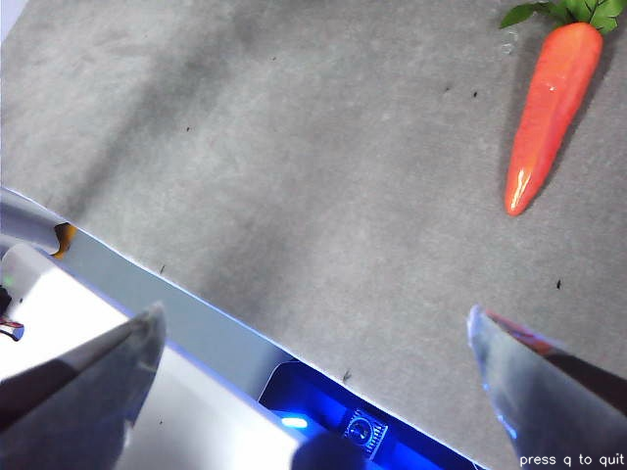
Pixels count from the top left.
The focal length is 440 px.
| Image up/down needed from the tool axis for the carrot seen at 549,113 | Up. |
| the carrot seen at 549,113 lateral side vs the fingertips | Right. |
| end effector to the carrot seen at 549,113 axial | 19.7 centimeters. |
